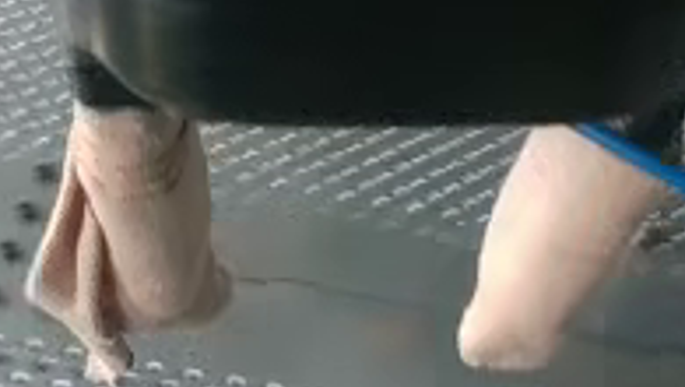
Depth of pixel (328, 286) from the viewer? The distance from the camera to pixel (328, 286) is 56.1 centimeters.
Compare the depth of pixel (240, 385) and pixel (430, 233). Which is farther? Ranking pixel (240, 385) and pixel (430, 233) by depth, the farther comes out as pixel (430, 233).
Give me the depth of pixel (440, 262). In camera coordinates, pixel (440, 262) has a depth of 58.2 centimeters.
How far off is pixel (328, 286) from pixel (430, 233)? As the crow flies, pixel (430, 233) to pixel (328, 286) is 7.2 centimeters.
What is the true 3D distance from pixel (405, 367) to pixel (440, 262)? The distance from pixel (405, 367) to pixel (440, 262) is 7.5 centimeters.
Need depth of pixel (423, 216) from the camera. Measured from the camera, pixel (423, 216) is 60.5 centimeters away.
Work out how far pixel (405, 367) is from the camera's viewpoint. The z-distance from the camera to pixel (405, 367) is 53.0 centimeters.
